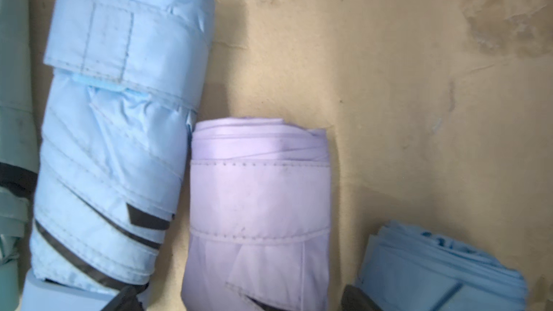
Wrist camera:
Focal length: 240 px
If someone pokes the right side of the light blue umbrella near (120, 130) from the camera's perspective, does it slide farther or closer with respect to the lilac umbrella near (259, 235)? Farther.
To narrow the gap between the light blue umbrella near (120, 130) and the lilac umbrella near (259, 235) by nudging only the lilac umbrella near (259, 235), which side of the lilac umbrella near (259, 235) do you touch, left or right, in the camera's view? Right.
